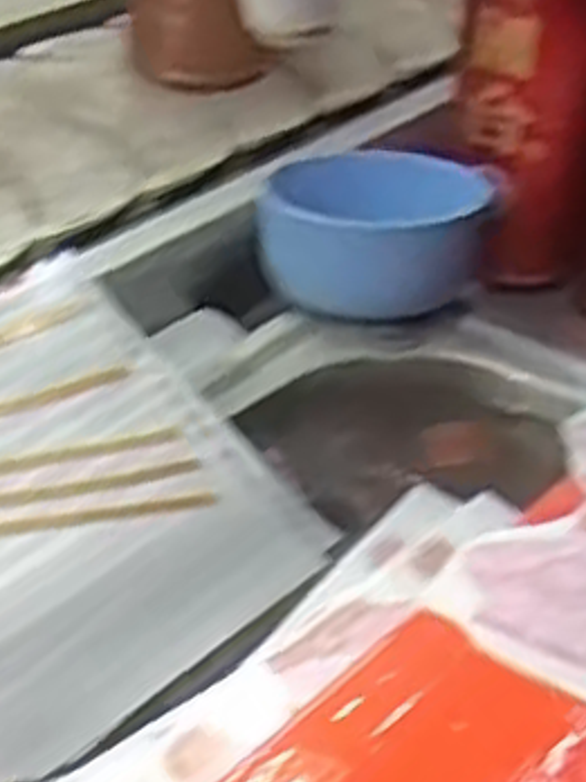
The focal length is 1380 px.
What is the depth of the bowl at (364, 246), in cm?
68.0
